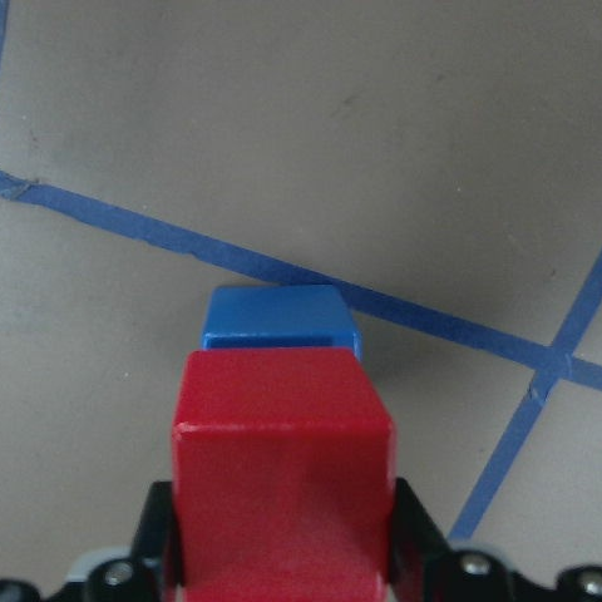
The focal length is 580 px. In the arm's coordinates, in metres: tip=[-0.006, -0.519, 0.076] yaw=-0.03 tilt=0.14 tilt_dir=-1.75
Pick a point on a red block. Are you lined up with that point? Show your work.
Red block: pixel (284, 432)
Spot straight below the gripper: (277, 511)
Error right in the image ≈ 0.001 m
Error up in the image ≈ 0.035 m
Image right, in the arm's axes = (cos(yaw), sin(yaw)) = (cos(-0.03), sin(-0.03)) = (1.000, -0.030)
Image up, in the arm's axes = (-sin(yaw), cos(yaw)) = (0.030, 1.000)
Move = error right × image right + error up × image up = 0.001 × (1.000, -0.030) + 0.035 × (0.030, 1.000) = (0.002, 0.035) m
Target = tip + move = (-0.006, -0.519) + (0.002, 0.035) = (-0.004, -0.484) m
Distance to move = √(0.002² + 0.035²) = 0.035 m
Lined up (within 0.02 m)? 0.035 ≥ 0.02, so no
